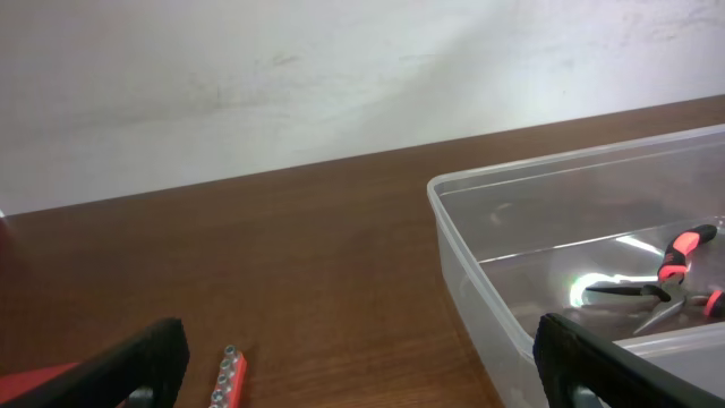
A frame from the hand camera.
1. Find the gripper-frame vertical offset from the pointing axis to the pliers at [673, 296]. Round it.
11 cm down.
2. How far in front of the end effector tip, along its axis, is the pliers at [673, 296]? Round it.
15 cm.
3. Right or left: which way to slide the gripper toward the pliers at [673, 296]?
Right.
